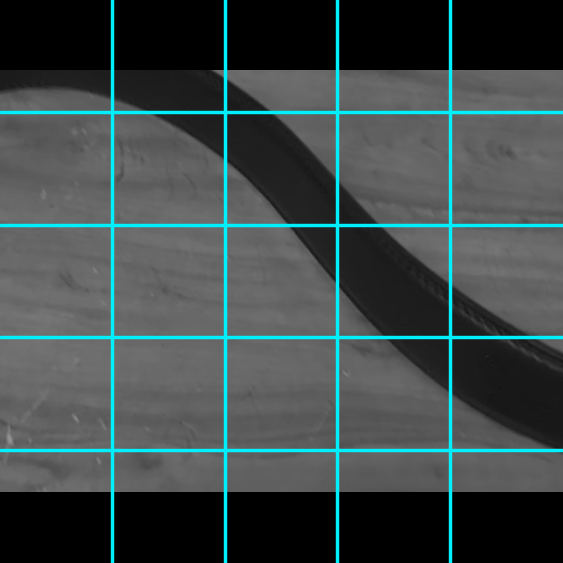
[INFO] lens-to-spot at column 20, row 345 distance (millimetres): 219
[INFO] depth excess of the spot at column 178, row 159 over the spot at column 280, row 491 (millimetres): 104
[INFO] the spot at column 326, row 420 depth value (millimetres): 214
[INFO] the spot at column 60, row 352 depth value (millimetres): 219
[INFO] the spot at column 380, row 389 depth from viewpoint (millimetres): 226
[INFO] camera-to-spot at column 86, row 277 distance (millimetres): 244
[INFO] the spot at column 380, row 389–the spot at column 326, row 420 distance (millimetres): 27
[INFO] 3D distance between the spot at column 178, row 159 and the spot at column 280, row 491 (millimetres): 167
